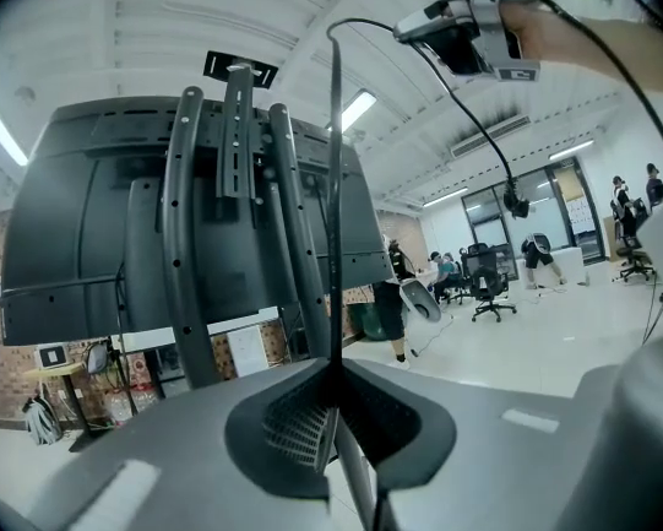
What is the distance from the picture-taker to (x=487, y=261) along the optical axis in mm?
2093

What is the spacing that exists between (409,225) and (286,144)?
5.129 metres

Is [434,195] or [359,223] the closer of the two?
[359,223]

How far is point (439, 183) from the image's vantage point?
164.61 inches

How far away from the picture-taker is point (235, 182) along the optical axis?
318 mm

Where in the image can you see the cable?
[336,175]

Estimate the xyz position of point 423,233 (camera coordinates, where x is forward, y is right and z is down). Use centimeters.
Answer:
(516.2, 273.9, -96.0)

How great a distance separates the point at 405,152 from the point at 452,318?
2.850 meters

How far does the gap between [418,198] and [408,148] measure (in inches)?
94.49

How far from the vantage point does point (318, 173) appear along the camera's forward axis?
0.480 m

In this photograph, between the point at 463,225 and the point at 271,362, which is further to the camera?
the point at 463,225

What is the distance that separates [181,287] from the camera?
20.4cm

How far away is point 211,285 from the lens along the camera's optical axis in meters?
0.305

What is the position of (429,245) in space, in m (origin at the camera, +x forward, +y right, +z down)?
(5.037, 2.863, -0.582)

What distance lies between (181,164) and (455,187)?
5.880 m

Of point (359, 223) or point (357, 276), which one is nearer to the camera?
point (357, 276)

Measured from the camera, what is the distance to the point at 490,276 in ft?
6.810

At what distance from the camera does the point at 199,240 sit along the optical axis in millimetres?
309

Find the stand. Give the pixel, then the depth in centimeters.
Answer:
[180,237], 21.4 centimeters
